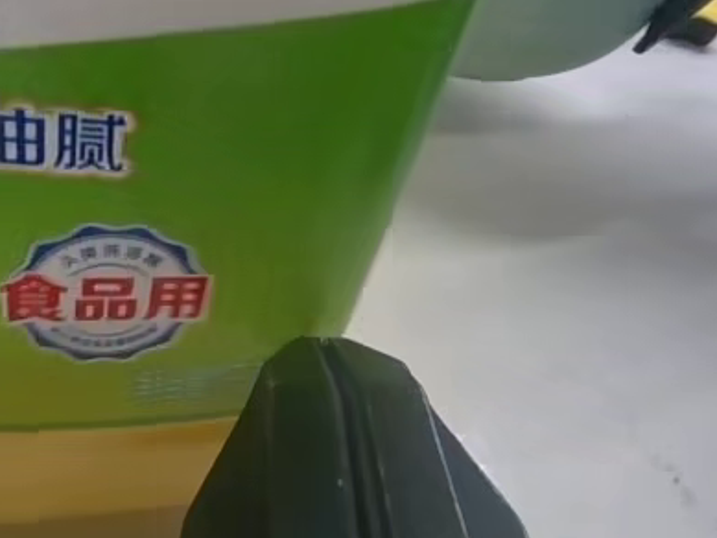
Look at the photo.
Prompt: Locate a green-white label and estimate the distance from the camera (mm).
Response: 54,188, 72 millimetres

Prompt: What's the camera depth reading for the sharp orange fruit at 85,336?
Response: sharp orange fruit not visible

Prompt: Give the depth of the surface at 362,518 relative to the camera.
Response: 61 millimetres

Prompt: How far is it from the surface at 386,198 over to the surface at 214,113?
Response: 26 millimetres

